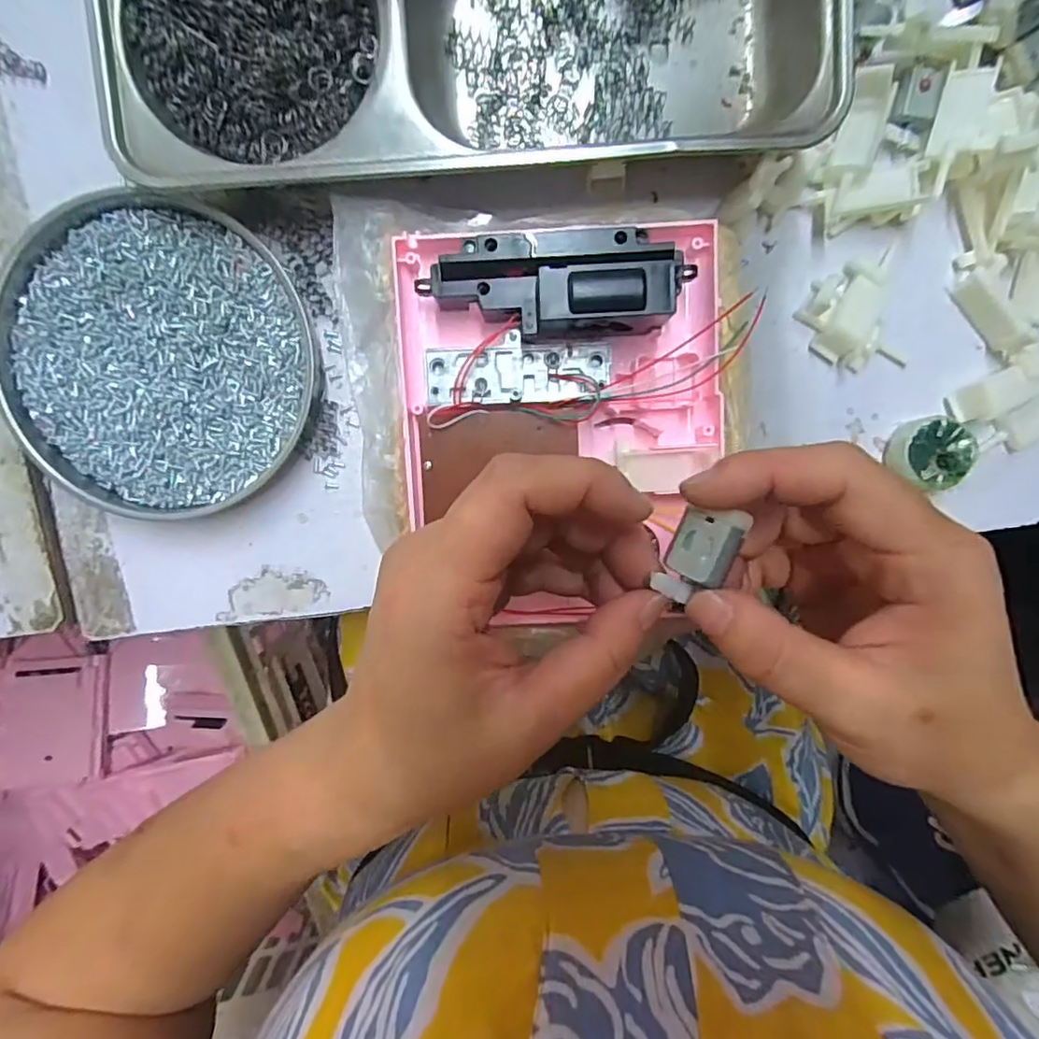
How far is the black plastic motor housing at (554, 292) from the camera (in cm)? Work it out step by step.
Endpoints: (414, 290), (696, 274)
Real size ≈ 10.8 cm
Apparent size = √((696 − 414)² + (290 − 274)²) = 282 px
Focal length ≈ 570 px
Distance from the camera = focal length × real size / apparent size = 570 × 10.8 / 282 = 21.8 cm
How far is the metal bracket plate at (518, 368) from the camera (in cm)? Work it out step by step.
Endpoints: (426, 371), (612, 363)
Real size ≈ 7.7 cm
Apparent size = √((612 − 426)² + (371 − 363)²) = 186 px
Distance from the camera = focal length × real size / apparent size = 570 × 7.7 / 186 = 23.6 cm
